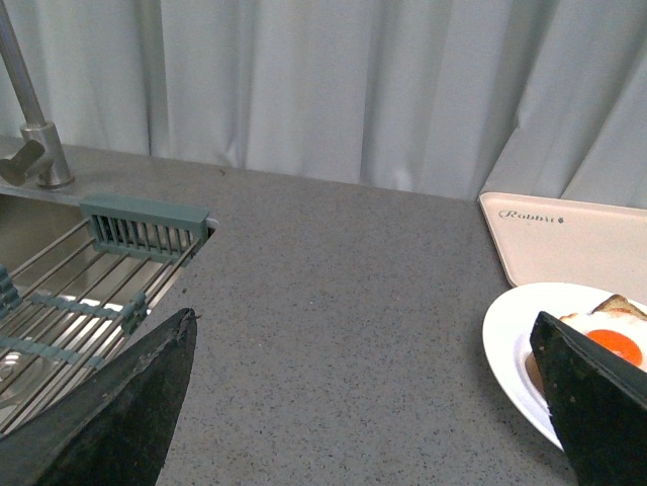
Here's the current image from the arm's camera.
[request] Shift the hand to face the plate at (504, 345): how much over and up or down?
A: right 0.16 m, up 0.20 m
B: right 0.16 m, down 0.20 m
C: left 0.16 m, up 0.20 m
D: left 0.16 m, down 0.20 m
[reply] B
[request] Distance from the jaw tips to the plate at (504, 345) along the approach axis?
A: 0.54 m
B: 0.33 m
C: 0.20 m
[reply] C
